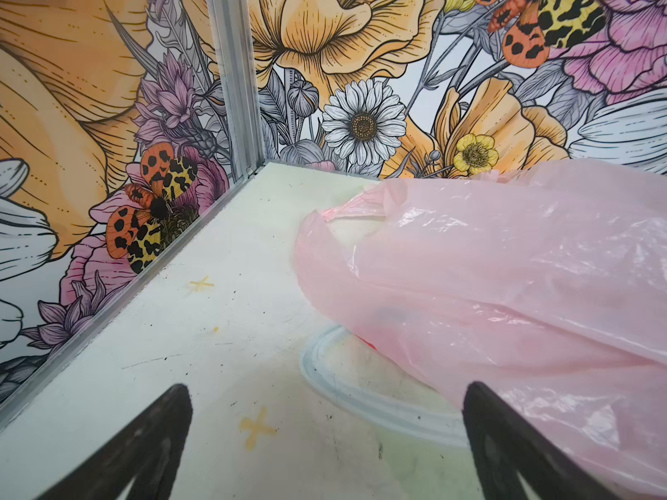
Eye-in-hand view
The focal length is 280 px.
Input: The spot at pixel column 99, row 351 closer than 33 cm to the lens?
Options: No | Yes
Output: Yes
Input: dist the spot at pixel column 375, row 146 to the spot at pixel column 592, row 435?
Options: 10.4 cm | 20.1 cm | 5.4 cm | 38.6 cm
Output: 38.6 cm
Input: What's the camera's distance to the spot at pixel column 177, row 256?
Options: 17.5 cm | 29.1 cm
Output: 29.1 cm
